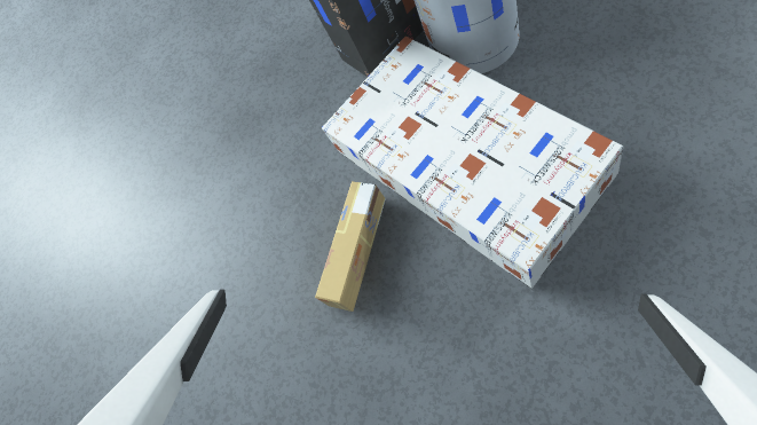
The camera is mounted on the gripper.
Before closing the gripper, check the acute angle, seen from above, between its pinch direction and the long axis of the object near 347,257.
75 deg
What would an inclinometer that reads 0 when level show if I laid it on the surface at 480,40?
90 deg
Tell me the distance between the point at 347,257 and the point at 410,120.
0.09 m
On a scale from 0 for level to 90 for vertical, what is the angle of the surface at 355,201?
0 deg
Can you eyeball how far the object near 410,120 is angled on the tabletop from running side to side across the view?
42 deg
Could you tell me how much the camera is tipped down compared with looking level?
61 deg
